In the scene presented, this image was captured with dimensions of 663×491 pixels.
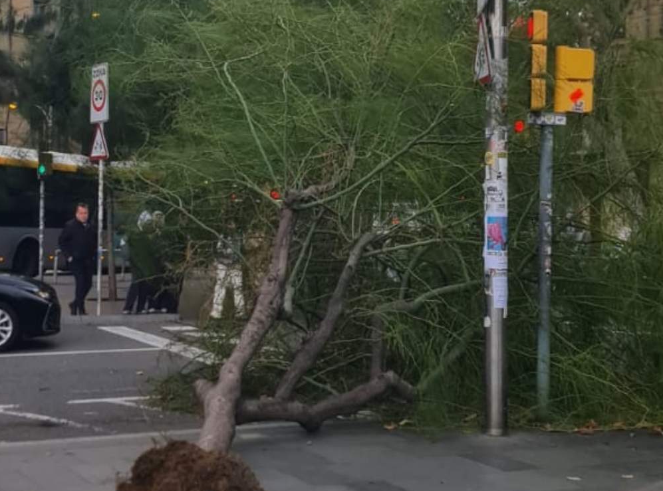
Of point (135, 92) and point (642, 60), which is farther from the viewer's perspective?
point (135, 92)

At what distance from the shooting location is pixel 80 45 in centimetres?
2444

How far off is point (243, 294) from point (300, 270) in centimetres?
83

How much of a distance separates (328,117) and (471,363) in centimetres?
232

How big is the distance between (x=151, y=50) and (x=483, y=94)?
12.8ft

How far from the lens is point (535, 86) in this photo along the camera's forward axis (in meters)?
9.61

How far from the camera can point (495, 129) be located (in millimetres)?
9374

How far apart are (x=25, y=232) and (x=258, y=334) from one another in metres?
24.9

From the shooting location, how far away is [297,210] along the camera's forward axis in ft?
30.5

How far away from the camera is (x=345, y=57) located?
1008cm

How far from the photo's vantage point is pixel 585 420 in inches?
395

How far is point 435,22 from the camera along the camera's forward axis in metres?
10.8

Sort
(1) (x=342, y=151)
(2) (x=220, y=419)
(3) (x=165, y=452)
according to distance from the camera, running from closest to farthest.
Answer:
(3) (x=165, y=452)
(2) (x=220, y=419)
(1) (x=342, y=151)

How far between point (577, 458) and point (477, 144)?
2767 mm

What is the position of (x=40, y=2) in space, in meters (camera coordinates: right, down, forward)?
(-6.38, -5.34, 27.52)

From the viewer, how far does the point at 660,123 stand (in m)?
10.8

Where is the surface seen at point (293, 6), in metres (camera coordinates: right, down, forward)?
(-0.33, -2.08, 11.00)

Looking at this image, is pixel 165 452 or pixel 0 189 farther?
pixel 0 189

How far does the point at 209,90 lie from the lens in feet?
35.7

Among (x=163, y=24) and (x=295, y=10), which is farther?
(x=163, y=24)

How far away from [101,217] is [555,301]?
1096 centimetres

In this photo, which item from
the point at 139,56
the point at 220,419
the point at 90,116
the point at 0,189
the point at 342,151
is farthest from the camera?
the point at 0,189

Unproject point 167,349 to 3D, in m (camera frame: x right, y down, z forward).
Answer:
(-1.52, 0.96, 11.63)
